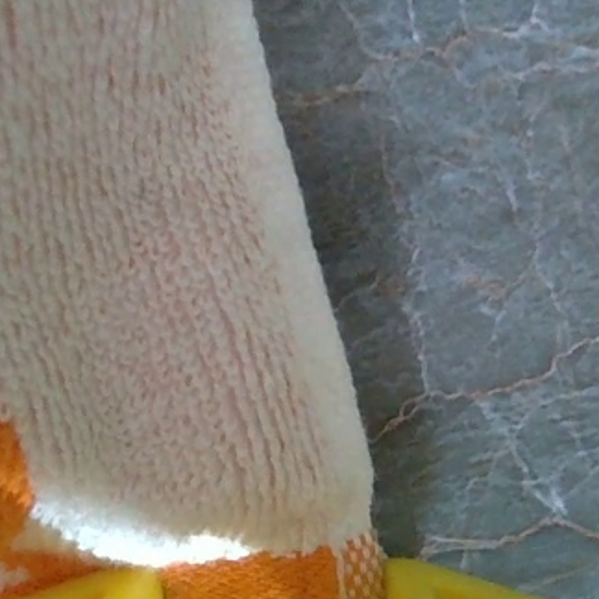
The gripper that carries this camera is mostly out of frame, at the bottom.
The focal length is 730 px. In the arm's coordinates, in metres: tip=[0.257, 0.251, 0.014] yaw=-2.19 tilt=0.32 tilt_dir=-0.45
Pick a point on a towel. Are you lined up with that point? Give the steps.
Towel: pixel (4, 337)
Where the gripper would land: (267, 593)
Offset right in the picture ≈ -0.029 m
Offset up in the picture ≈ 0.034 m
Picture right, in the arm's axes = (cos(yaw), sin(yaw)) = (cos(-2.19), sin(-2.19)) = (-0.580, -0.814)
Picture up, in the arm's axes = (-sin(yaw), cos(yaw)) = (0.814, -0.580)
Move = offset right × picture right + offset up × picture up = -0.029 × (-0.580, -0.814) + 0.034 × (0.814, -0.580) = (0.044, 0.004) m
New position = tip + move = (0.257, 0.251) + (0.044, 0.004) = (0.301, 0.255) m
Distance to move = √(0.044² + 0.004²) = 0.044 m
Lined up (within 0.02 m)? 0.044 ≥ 0.02, so no
